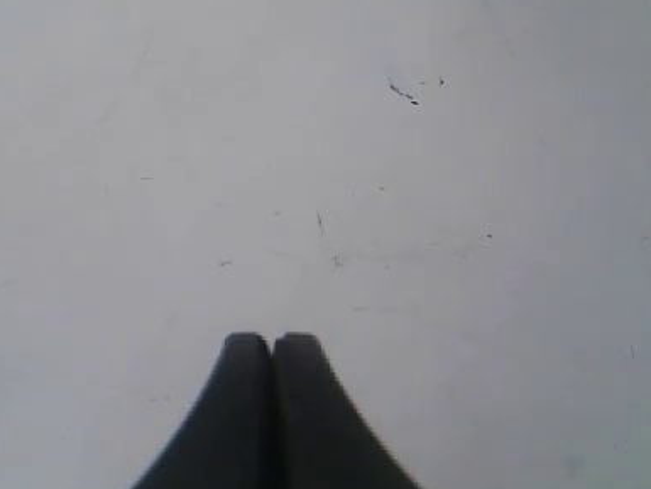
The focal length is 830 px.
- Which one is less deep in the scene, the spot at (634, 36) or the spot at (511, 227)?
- the spot at (511, 227)
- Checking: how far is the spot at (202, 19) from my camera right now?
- 333 mm
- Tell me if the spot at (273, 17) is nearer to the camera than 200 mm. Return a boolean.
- false
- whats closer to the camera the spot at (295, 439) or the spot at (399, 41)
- the spot at (295, 439)
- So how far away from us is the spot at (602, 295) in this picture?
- 262 mm
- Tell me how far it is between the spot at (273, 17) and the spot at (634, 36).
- 146 mm
